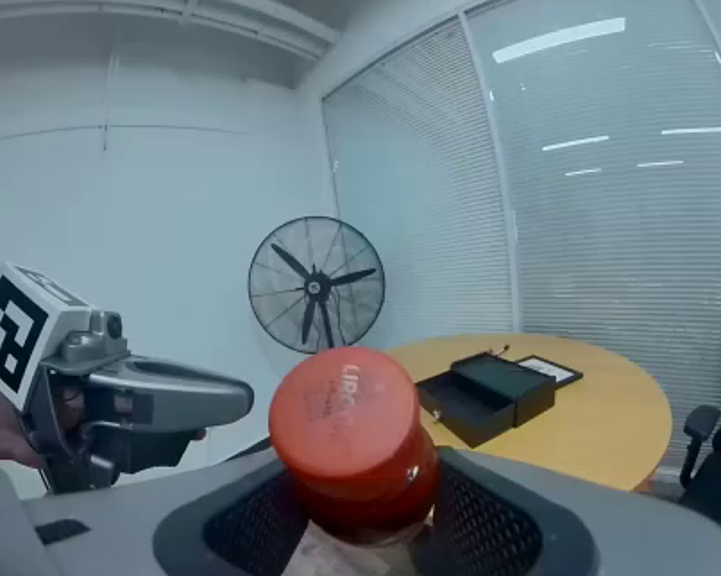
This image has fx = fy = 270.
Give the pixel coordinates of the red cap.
column 353, row 439
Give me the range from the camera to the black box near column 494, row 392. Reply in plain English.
The image puts the black box near column 494, row 392 at a depth of 54.2 cm.
